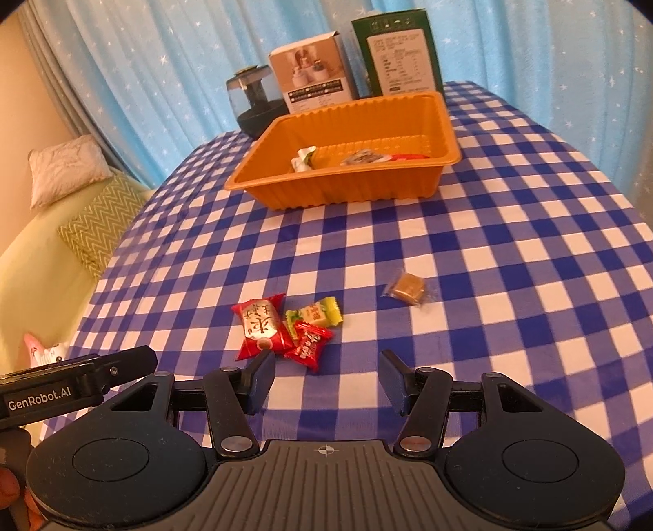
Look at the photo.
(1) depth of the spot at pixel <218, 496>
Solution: It's roughly 4.1 cm from the lens.
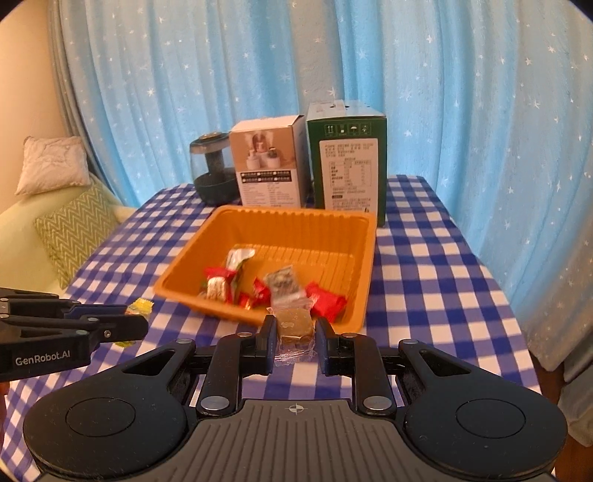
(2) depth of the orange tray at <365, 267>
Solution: It's roughly 32.8 cm from the lens.
